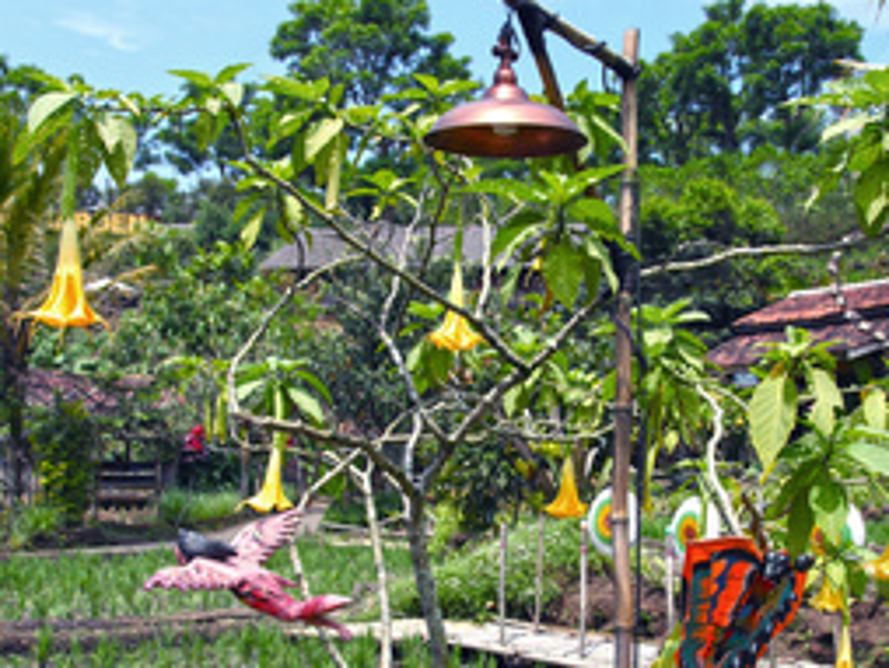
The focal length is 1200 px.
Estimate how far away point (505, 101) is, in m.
2.22
